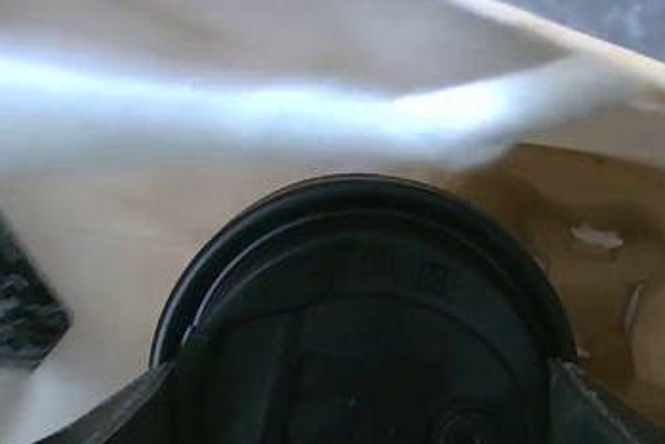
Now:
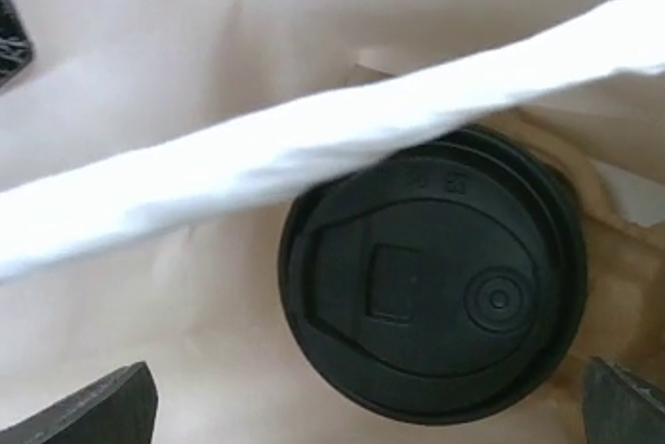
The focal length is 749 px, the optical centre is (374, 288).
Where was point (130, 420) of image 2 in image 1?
on the gripper
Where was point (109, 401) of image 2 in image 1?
on the gripper
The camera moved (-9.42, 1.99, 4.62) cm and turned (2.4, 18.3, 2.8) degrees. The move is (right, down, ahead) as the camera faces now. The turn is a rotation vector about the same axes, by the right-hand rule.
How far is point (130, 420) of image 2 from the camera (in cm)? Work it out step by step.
Match in image 1: it moves with the camera, so can't triangulate
Estimated depth: about 13.4 cm
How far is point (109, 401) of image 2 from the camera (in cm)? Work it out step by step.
Match in image 1: it moves with the camera, so can't triangulate
Estimated depth: about 12.4 cm
